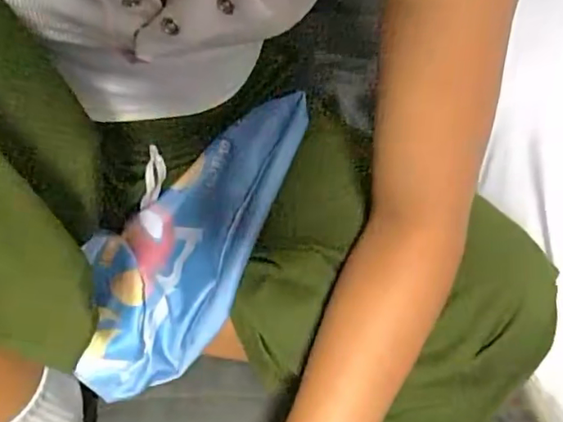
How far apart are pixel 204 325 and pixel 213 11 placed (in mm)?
252

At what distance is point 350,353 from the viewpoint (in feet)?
1.09

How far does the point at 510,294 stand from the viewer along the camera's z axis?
14.51 inches

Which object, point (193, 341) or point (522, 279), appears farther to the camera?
point (193, 341)

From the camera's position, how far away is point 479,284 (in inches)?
14.79

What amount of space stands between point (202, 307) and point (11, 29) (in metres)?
0.25

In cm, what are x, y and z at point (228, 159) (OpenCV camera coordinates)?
(-4.3, -4.2, 44.7)

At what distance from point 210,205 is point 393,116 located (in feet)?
0.64

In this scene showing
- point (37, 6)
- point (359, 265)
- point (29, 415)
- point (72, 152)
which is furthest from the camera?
point (29, 415)

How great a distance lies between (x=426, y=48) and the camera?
0.28m

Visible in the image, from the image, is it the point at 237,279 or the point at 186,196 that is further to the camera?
the point at 186,196

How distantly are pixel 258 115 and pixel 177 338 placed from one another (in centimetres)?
19.3

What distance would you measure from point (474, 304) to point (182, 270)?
0.748 feet

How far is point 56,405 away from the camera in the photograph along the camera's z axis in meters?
0.41

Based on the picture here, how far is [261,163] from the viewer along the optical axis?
17.38 inches

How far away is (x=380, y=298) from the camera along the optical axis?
33.0cm

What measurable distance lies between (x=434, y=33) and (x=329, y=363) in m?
0.20

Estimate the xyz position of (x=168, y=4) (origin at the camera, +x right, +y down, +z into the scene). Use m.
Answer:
(-0.053, -0.098, 0.263)

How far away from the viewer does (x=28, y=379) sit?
377 millimetres

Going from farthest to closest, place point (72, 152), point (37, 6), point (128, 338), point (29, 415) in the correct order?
1. point (128, 338)
2. point (29, 415)
3. point (72, 152)
4. point (37, 6)

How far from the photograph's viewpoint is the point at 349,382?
1.071ft

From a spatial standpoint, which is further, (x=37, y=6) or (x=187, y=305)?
(x=187, y=305)

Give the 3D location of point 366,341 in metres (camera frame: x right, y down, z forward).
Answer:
(0.050, 0.077, 0.328)
